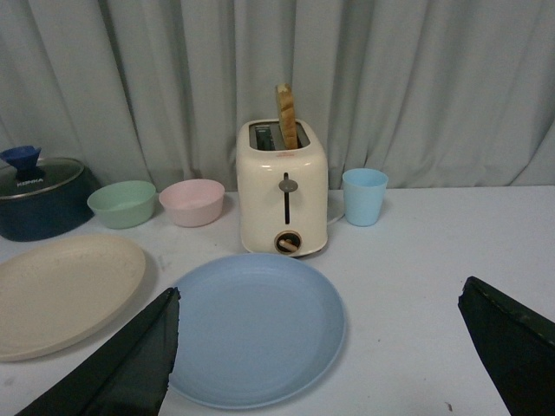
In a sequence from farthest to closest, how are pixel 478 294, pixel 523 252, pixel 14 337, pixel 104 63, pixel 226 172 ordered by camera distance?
pixel 226 172, pixel 104 63, pixel 523 252, pixel 14 337, pixel 478 294

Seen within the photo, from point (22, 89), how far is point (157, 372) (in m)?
0.714

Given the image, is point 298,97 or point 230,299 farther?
point 298,97

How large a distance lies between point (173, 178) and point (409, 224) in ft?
1.532

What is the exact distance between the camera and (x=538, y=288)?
470mm

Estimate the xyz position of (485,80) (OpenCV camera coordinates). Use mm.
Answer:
(359, -229, 593)

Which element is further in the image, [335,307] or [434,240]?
[434,240]

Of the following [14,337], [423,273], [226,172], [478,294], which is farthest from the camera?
[226,172]

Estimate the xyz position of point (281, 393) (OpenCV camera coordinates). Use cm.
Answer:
(0.3, 17.7, 33.5)

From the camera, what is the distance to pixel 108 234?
55.2 cm

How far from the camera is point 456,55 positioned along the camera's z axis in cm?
57.5

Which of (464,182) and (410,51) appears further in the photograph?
(464,182)

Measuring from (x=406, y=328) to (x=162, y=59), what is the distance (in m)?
0.542

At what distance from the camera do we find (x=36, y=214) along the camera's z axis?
0.568m

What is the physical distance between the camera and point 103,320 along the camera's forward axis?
1.311 ft

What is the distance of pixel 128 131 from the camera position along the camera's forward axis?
647 millimetres

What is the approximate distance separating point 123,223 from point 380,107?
0.498m

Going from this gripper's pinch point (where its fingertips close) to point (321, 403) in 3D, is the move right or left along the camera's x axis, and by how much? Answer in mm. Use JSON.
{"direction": "right", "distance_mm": 34}

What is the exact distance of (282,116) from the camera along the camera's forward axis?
0.506 metres

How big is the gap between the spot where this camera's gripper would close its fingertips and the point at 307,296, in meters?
0.361

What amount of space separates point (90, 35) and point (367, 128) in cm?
48.8

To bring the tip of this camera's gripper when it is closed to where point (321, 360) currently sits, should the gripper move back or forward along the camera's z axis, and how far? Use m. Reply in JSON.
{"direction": "forward", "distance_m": 0.261}

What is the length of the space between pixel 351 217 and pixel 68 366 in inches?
17.92

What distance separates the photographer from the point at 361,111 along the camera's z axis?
24.09 inches

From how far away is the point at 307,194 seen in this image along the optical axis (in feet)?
1.550

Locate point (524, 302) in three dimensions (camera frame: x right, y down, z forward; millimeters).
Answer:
(323, 118, 449)

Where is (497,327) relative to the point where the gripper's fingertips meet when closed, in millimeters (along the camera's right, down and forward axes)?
(46, 6, -16)
